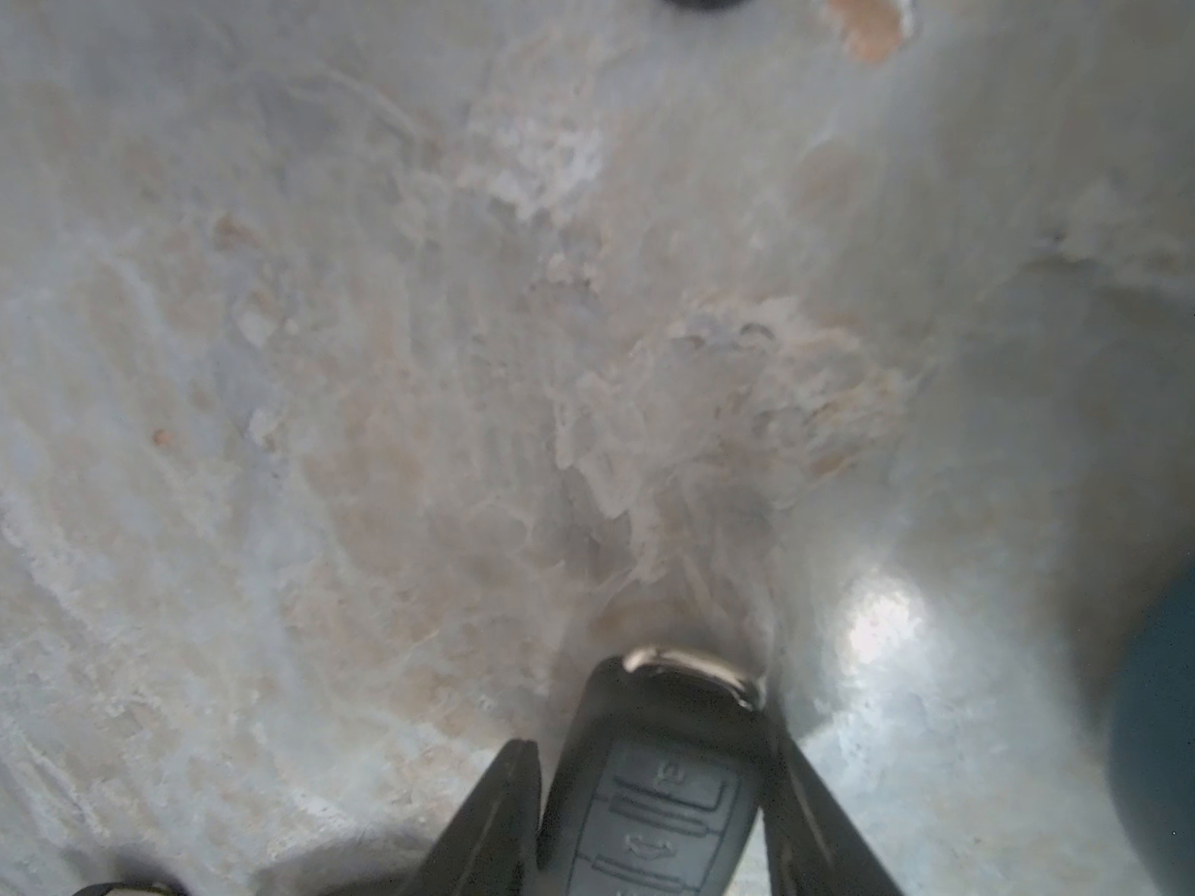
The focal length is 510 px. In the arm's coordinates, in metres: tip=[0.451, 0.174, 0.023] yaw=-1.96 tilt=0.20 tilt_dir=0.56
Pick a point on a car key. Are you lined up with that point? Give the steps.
Car key: at (655, 793)
Where the gripper would land: (649, 758)
Offset right in the image ≈ 0.003 m
Offset up in the image ≈ 0.007 m (measured parallel to the ground, though from here the point appears below the landing spot)
Image right, in the arm's axes = (cos(yaw), sin(yaw)) = (cos(-1.96), sin(-1.96)) = (-0.379, -0.925)
Image up, in the arm's axes = (-sin(yaw), cos(yaw)) = (0.925, -0.379)
Move = offset right × image right + offset up × image up = 0.003 × (-0.379, -0.925) + 0.007 × (0.925, -0.379) = (0.005, -0.005) m
Goal = tip + move = (0.451, 0.174) + (0.005, -0.005) = (0.456, 0.169) m
Distance to move = √(0.005² + (-0.005)²) = 0.007 m
Lined up (within 0.02 m)? 0.007 < 0.02, so yes
